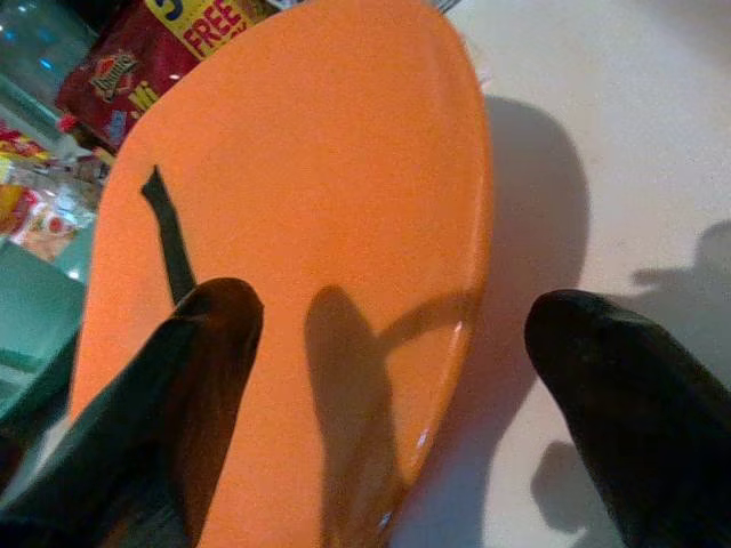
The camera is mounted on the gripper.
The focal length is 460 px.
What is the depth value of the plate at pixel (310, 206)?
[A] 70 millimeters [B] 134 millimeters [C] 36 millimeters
[B] 134 millimeters
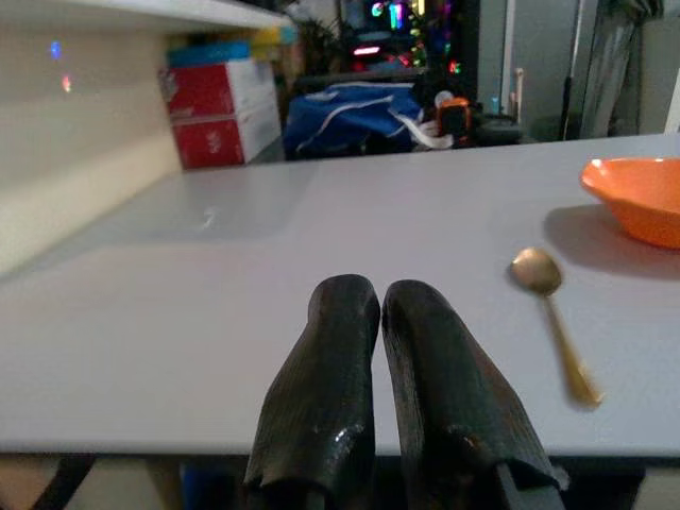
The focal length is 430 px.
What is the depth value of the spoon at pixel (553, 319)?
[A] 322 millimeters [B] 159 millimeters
[A] 322 millimeters
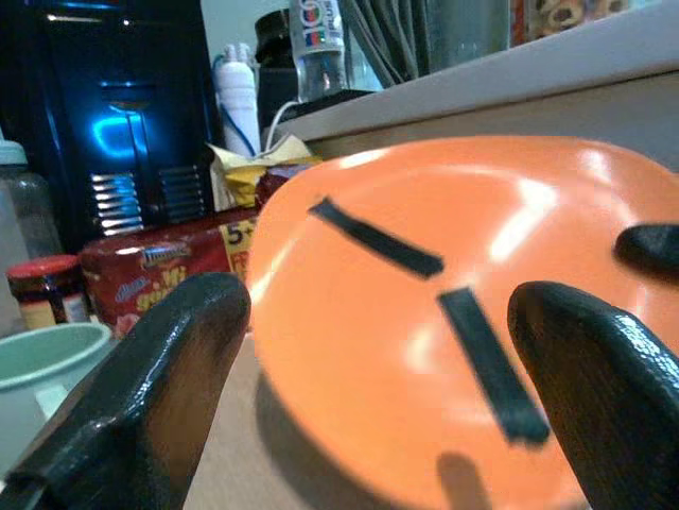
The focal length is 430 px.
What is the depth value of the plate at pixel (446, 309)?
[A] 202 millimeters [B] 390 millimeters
[A] 202 millimeters
